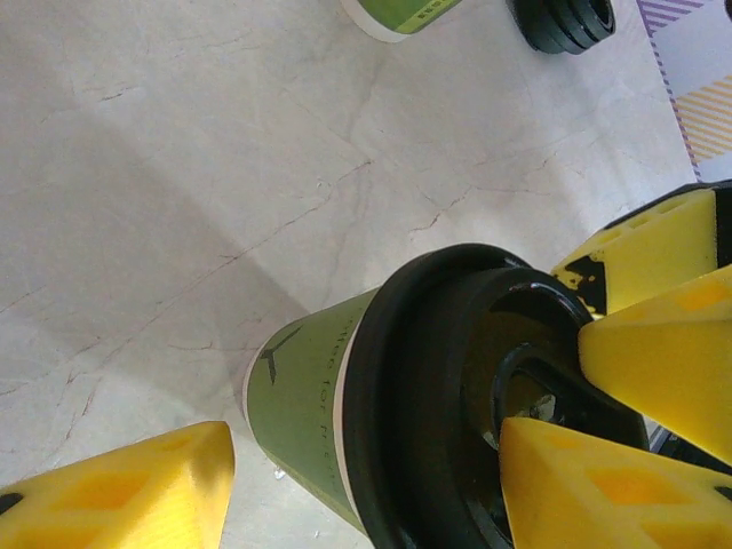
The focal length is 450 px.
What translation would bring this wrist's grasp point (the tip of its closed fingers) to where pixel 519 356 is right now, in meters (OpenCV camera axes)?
(0.037, -0.016, 0.013)

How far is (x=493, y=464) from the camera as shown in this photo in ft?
0.305

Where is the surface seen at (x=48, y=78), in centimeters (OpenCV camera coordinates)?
(-11.7, -7.4, 16.7)

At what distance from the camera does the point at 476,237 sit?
0.288 m

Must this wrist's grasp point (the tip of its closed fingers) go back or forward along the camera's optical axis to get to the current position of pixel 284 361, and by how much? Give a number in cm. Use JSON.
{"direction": "forward", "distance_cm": 6.1}

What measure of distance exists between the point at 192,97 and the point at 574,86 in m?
0.345

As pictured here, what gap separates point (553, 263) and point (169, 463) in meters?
0.316

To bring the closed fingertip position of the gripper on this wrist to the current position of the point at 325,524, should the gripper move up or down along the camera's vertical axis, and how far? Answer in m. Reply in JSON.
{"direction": "down", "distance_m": 0.076}

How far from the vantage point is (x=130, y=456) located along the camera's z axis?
0.246 ft

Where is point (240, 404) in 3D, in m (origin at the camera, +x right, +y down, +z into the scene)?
(-0.050, 0.054, 0.187)

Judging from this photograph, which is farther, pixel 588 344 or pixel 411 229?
pixel 411 229

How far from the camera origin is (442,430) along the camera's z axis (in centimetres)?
8.4

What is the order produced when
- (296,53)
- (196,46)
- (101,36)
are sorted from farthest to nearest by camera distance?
(296,53) → (196,46) → (101,36)

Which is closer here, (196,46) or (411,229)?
(196,46)

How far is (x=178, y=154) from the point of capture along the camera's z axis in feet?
0.623

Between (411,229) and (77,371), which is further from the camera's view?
(411,229)

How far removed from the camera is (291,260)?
212 millimetres

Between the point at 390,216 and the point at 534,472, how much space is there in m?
0.188

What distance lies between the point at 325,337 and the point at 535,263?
9.23 inches

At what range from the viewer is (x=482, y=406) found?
9.7 cm

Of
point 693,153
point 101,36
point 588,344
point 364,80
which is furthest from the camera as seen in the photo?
point 693,153

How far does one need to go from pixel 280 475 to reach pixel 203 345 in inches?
2.56

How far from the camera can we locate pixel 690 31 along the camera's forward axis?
0.543m

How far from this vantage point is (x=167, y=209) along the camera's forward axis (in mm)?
184

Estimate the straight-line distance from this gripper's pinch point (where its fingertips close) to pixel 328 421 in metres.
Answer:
0.018

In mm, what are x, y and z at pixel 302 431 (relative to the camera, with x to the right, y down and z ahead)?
(-16, 44, 126)
